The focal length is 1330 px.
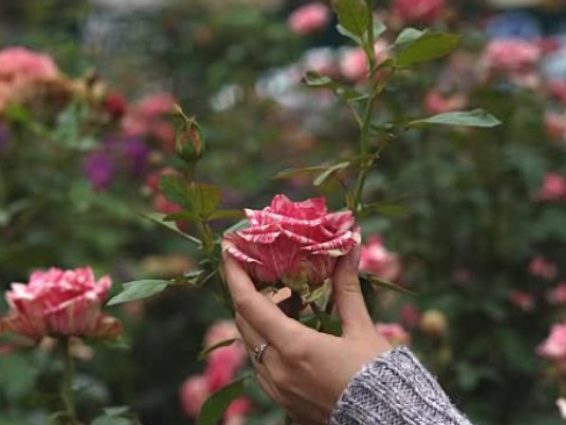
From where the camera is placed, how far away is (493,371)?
2219mm

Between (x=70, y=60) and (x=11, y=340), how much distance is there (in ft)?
1.78

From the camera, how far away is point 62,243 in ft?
7.88

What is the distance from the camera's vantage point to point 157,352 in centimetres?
298

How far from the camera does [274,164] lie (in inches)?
133

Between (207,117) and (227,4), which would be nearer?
(207,117)

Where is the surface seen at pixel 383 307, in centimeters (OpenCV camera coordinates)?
(17, 16, 219)

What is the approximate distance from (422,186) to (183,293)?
0.80 metres

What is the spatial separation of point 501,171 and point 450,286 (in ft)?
0.81

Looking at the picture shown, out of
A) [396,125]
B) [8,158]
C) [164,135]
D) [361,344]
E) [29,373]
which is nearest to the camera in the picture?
[361,344]

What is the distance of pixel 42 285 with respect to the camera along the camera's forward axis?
4.31ft

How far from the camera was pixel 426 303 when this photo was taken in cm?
226

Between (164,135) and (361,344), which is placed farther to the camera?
(164,135)

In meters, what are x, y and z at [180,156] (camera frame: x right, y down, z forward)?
(-0.09, -0.05, 1.15)

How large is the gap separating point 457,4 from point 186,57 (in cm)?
102

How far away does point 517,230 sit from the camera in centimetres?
244

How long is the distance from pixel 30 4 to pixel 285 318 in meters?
2.81

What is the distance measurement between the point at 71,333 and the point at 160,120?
1.89m

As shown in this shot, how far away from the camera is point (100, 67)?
11.7ft

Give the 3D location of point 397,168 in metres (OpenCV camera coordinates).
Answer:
(0.22, -0.08, 2.54)

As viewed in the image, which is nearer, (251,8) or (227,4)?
(251,8)

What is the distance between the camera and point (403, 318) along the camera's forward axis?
2.20 meters

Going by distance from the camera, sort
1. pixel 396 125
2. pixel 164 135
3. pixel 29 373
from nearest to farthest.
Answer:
pixel 396 125 → pixel 29 373 → pixel 164 135
